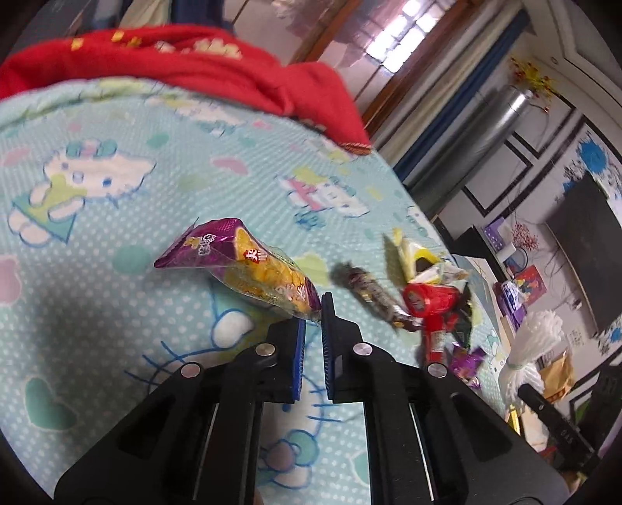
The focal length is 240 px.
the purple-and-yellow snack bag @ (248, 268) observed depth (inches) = 3
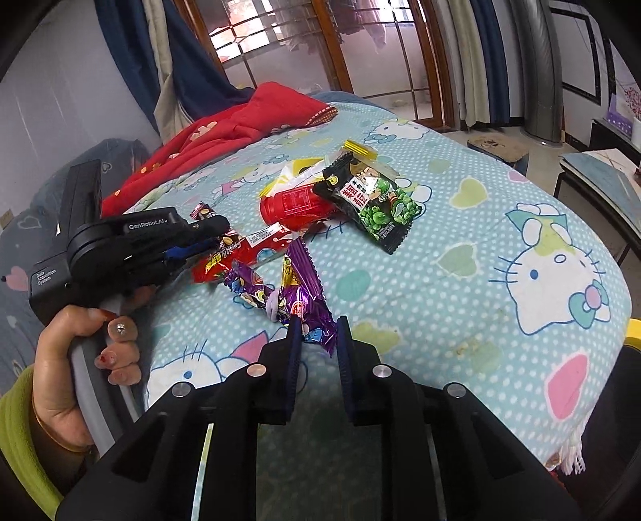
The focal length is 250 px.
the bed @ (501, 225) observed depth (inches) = 5
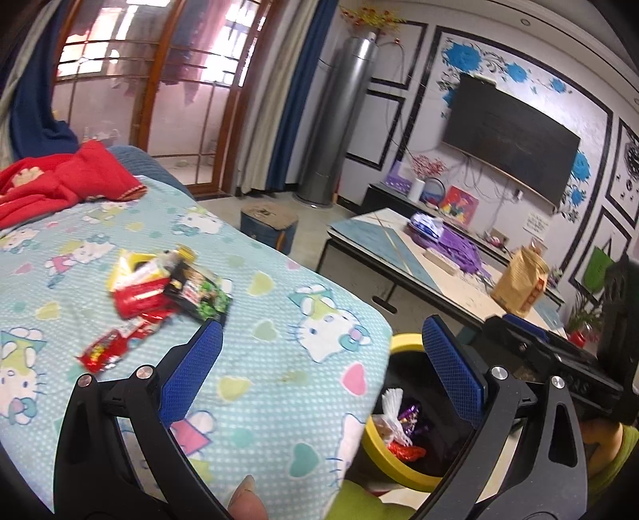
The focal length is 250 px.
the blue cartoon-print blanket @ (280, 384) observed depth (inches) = 7
